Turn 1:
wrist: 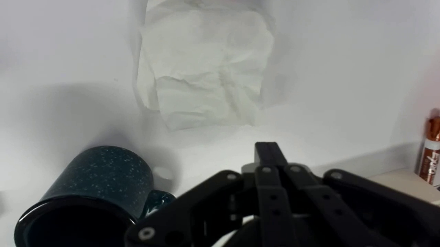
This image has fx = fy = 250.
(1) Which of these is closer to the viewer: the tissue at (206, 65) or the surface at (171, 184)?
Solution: the tissue at (206, 65)
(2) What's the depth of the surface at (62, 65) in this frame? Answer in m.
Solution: approx. 0.239 m
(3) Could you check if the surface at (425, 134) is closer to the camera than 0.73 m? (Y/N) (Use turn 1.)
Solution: Y
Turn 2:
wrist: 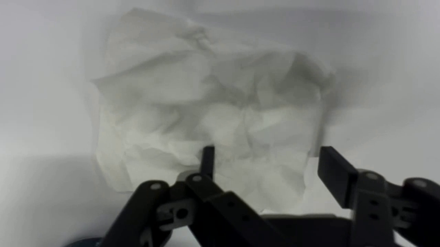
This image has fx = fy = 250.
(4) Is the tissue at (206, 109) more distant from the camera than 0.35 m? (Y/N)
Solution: N
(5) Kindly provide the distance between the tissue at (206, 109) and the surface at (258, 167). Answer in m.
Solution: approx. 0.055 m
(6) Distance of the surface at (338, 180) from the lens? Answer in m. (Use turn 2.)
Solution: approx. 0.139 m
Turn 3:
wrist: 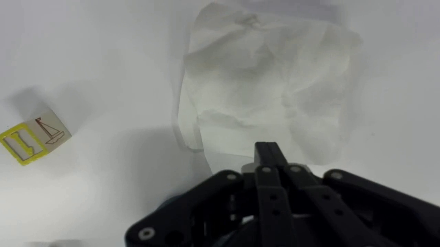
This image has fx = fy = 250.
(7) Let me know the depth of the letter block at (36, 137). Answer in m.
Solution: approx. 0.195 m
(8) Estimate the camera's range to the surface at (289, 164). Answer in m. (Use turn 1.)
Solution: approx. 0.134 m
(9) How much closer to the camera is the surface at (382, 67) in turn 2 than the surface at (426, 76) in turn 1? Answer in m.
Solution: 0.131 m
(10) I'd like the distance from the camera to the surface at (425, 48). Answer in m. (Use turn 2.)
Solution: approx. 0.149 m
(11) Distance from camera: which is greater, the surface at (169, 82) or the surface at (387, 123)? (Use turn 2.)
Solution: the surface at (387, 123)
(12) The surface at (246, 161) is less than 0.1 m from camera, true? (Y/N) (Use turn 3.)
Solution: N
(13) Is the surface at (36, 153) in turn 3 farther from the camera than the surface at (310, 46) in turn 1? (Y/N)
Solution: N
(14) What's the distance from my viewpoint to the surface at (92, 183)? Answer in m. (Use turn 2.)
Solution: approx. 0.172 m
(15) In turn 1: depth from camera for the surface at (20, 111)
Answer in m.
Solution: approx. 0.254 m
